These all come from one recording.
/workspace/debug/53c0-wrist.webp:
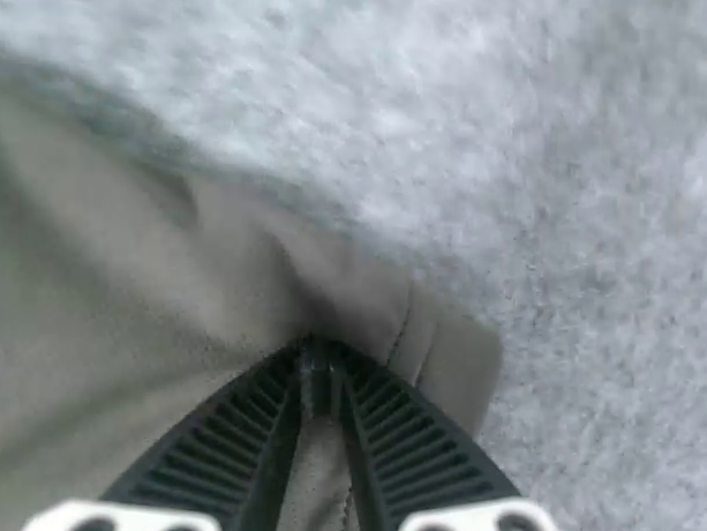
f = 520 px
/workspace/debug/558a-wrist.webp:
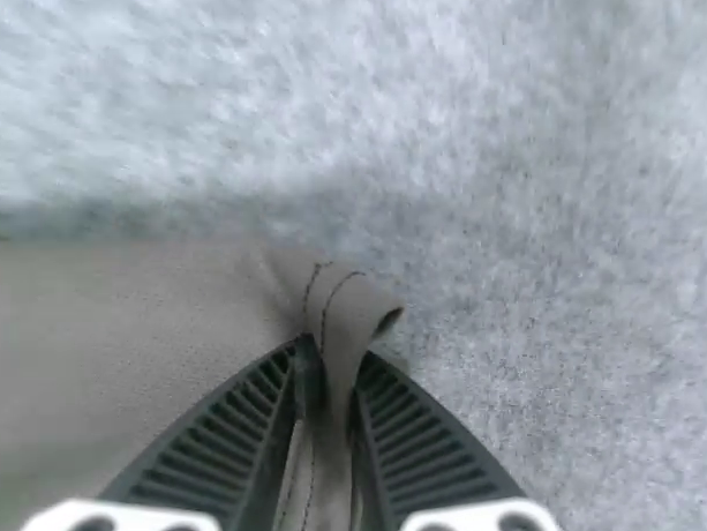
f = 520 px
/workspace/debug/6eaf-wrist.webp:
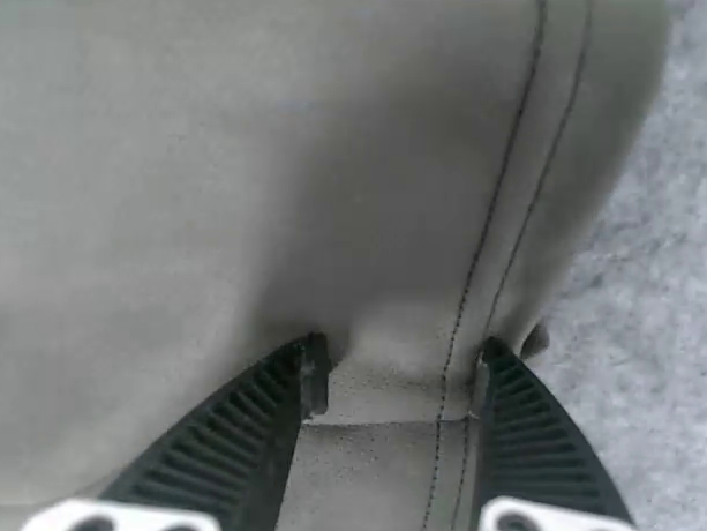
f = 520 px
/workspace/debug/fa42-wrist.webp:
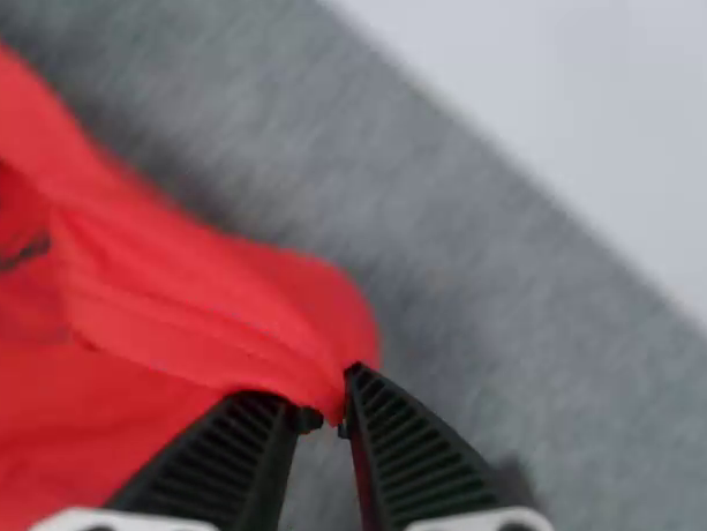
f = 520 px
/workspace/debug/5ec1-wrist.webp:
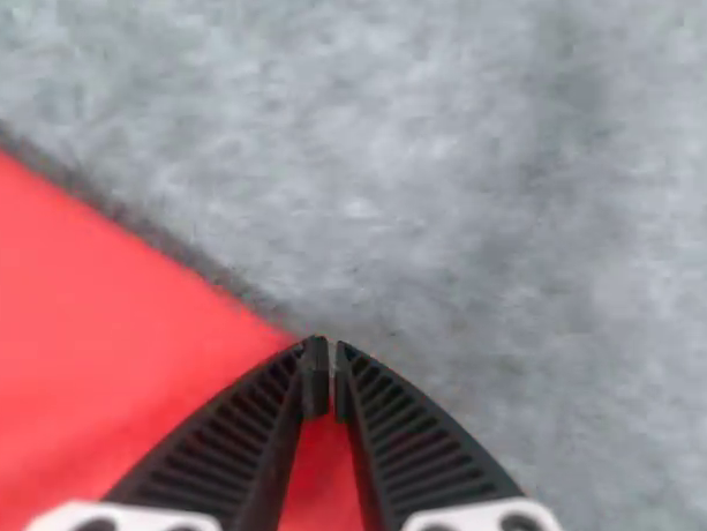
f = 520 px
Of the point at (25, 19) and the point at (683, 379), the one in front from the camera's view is the point at (25, 19).
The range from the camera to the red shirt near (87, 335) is 11.5 cm.
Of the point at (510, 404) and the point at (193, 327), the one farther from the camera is the point at (510, 404).
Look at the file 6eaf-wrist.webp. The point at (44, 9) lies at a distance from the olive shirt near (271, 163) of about 5.0 cm.
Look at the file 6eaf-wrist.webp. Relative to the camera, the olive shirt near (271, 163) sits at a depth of 10.9 cm.
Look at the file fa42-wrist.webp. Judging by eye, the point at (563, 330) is 38.2 cm from the camera.
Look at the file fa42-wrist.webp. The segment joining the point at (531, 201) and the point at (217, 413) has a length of 33.9 cm.
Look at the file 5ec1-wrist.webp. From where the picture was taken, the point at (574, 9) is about 14.0 cm away.
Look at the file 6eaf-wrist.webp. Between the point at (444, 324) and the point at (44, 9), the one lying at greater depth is the point at (444, 324).
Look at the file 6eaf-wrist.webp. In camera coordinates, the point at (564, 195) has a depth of 10.8 cm.
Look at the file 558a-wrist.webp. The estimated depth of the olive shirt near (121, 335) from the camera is 14.2 cm.
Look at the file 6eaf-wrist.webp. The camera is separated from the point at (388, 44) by 9.7 cm.
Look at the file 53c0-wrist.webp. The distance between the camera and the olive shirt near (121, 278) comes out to 11.1 cm.
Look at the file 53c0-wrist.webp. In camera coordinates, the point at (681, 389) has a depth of 13.6 cm.
